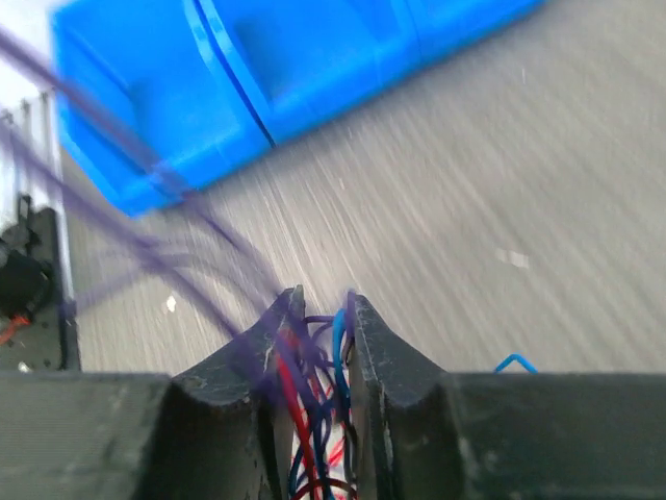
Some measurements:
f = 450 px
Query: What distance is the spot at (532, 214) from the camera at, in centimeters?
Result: roughly 34.4 cm
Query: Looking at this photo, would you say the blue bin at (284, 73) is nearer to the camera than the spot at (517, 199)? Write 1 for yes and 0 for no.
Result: 0
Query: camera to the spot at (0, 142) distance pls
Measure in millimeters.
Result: roughly 588 mm
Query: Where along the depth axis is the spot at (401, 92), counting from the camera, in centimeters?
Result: roughly 43.1 cm
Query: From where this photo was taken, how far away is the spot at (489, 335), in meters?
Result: roughly 0.316 m
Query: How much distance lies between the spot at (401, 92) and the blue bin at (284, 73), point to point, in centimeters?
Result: roughly 13.6 cm
